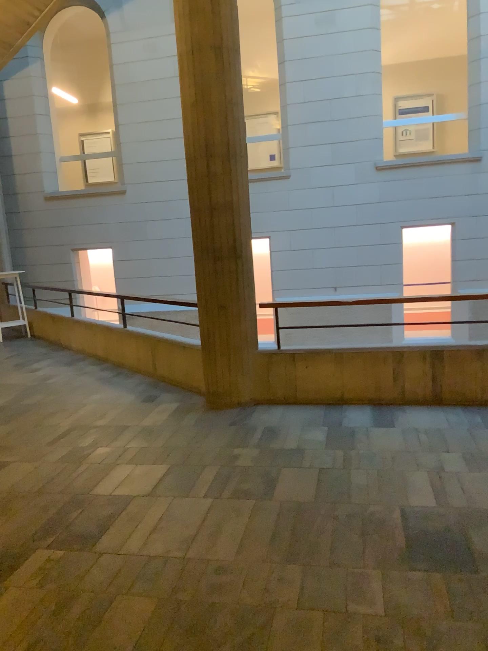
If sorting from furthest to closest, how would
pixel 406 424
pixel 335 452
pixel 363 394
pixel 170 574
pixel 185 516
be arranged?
1. pixel 363 394
2. pixel 406 424
3. pixel 335 452
4. pixel 185 516
5. pixel 170 574

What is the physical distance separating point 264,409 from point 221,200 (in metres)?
1.88

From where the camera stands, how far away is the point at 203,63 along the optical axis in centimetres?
445

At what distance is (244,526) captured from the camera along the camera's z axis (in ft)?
9.45

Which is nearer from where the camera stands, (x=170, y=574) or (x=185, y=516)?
(x=170, y=574)

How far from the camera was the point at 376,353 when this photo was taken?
4824 millimetres

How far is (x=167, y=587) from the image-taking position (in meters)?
2.40

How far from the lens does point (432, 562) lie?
2461 mm

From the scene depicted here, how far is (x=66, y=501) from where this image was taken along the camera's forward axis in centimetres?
327

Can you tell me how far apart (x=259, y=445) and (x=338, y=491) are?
92 cm

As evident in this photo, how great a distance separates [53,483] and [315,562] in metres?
1.87

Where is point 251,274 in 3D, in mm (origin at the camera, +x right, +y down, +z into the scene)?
(80, -401, 4957)

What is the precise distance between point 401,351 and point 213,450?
194 centimetres

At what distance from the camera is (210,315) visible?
480 centimetres

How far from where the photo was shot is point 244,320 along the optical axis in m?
4.89

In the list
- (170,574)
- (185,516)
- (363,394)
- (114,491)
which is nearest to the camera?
(170,574)

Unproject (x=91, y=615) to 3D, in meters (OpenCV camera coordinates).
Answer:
(-0.63, 1.24, 2.26)

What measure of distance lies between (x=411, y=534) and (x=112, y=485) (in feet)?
6.04

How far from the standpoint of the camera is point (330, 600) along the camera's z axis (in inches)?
88.8

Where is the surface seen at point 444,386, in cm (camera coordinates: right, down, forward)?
(173, 58, 462)

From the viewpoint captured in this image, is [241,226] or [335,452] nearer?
[335,452]

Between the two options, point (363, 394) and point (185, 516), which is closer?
point (185, 516)

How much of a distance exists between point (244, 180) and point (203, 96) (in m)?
0.78
